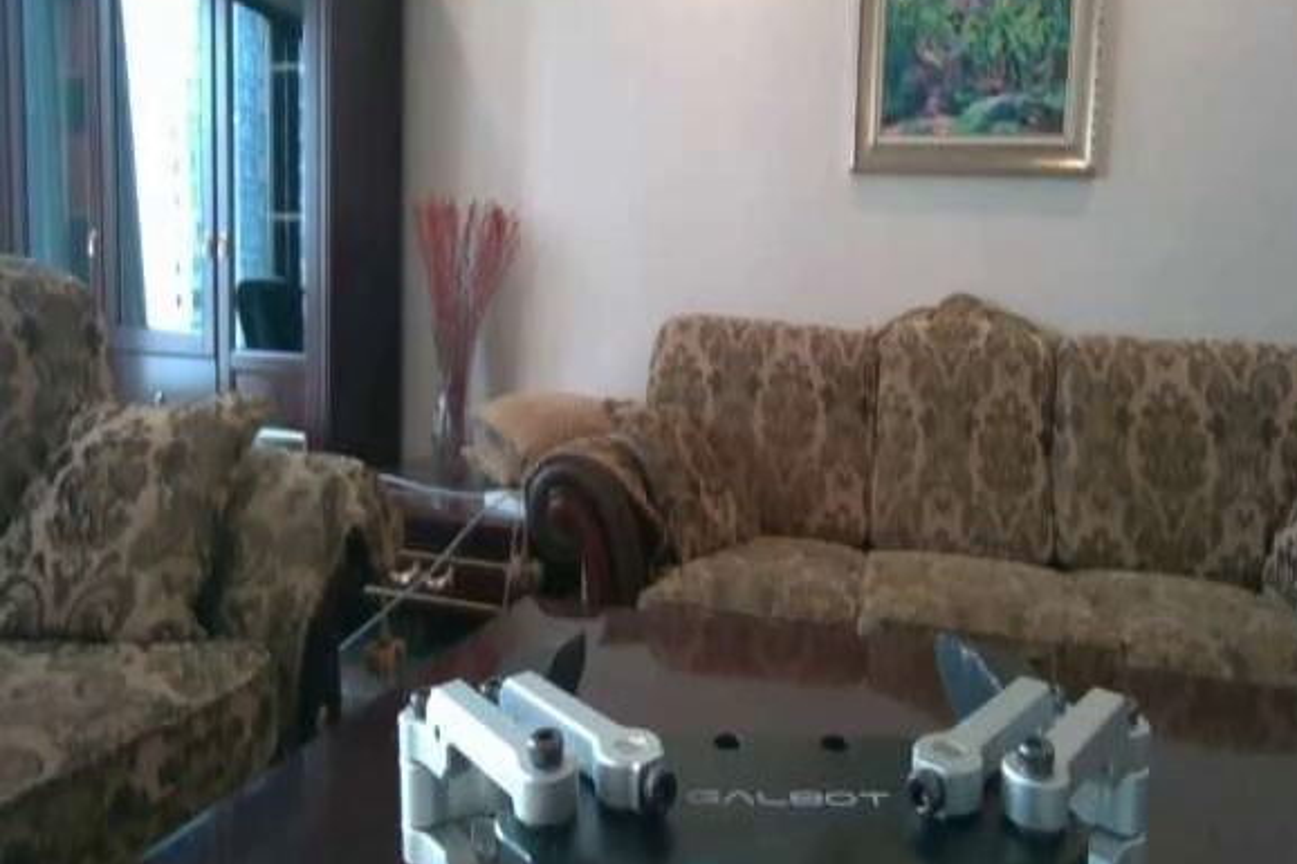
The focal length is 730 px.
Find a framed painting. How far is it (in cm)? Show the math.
Pixel: (983, 3)
Edges: (861, 33), (1103, 44)
Size in the image = sqrt((1103 - 861)^2 + (44 - 33)^2) = 242 px
Physical size: about 78.2 cm
Depth = focal length * physical size / size in the image = 730 * 78.2 / 242 = 235.9 cm
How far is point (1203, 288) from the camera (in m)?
2.334
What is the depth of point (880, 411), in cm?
228.3
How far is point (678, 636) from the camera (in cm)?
128.8
